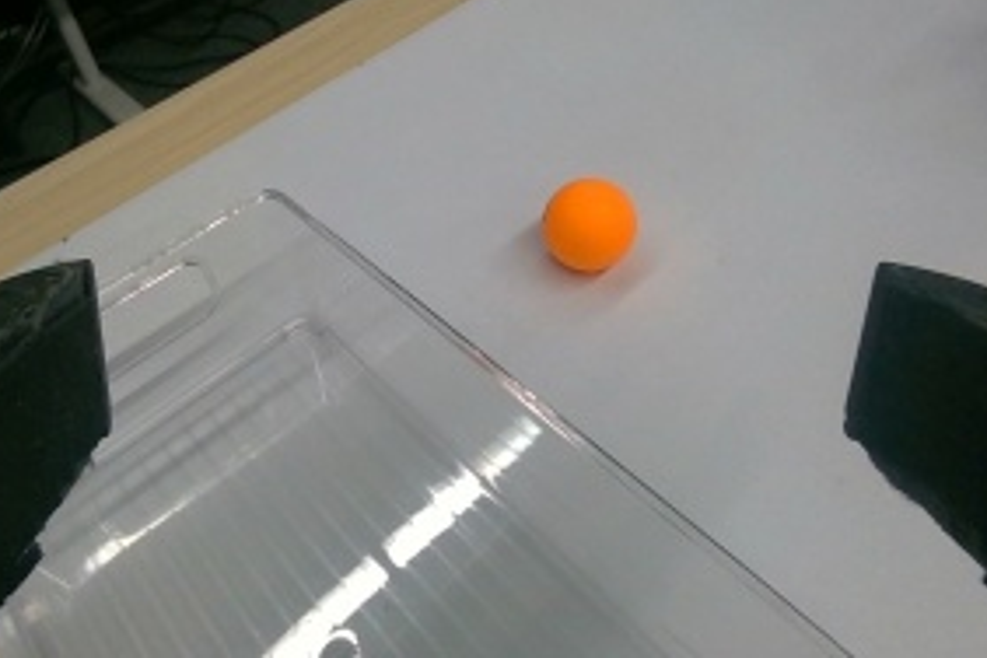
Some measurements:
Sliding the tray located at [341, 502] over to the orange ball would move it in the image in this vertical direction: up.
Since the orange ball won't move, the tray located at [341, 502] must go to the right in the image to meet it.
